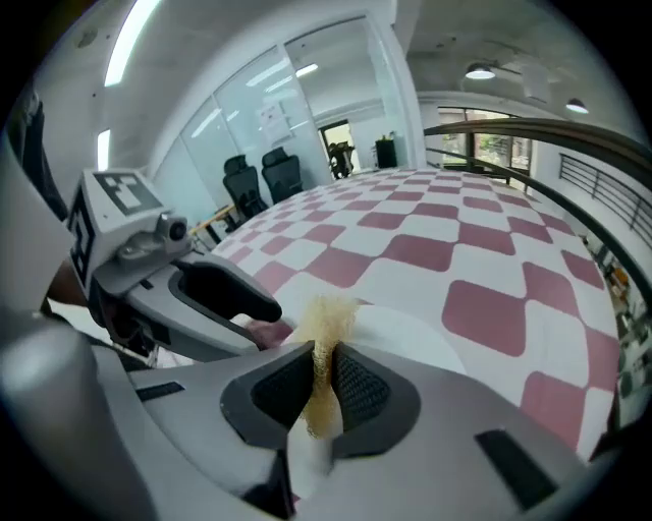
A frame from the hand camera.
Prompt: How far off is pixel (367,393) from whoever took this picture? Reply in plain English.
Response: It's about 0.062 metres away.

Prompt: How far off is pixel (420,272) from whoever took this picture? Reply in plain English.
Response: It's about 0.159 metres away.

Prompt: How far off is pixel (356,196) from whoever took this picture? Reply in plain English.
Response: It's about 0.432 metres away.

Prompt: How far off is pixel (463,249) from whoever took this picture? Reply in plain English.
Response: It's about 0.161 metres away.

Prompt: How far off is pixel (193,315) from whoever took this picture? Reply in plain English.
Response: It's about 0.074 metres away.

